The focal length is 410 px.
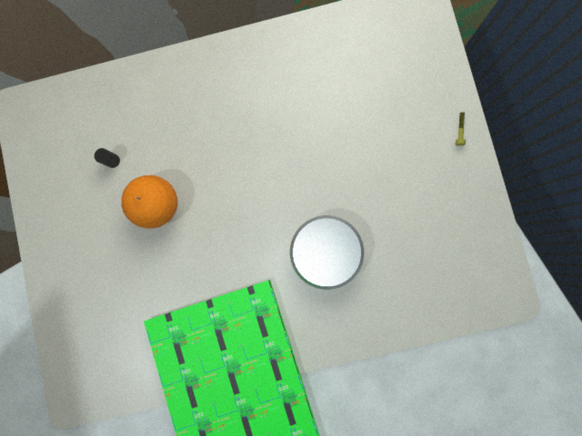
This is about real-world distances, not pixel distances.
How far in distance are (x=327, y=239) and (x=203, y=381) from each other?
0.728 feet

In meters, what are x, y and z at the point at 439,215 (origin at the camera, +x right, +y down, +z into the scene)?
(0.180, -0.003, 0.501)

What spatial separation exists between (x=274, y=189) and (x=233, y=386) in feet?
0.785

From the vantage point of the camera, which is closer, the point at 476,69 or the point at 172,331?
the point at 172,331

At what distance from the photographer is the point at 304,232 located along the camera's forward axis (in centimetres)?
47.3

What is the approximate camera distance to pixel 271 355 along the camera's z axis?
48.5 centimetres

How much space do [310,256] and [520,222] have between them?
2.305 feet

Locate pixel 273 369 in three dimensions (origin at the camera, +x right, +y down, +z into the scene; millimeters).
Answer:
(-21, 177, 483)

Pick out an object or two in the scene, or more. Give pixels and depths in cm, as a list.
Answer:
- cap (106, 158): 50.0 cm
- can (326, 252): 47.0 cm
- bolt (460, 139): 49.7 cm

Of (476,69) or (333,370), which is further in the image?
(476,69)

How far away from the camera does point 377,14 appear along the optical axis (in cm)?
52.7

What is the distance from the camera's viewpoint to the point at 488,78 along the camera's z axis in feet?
2.533

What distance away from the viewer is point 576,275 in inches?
33.92

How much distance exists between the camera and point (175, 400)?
0.486 m

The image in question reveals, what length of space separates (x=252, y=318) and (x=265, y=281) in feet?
0.153

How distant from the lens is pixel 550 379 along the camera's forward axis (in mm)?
481

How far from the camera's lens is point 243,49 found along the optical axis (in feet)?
1.747
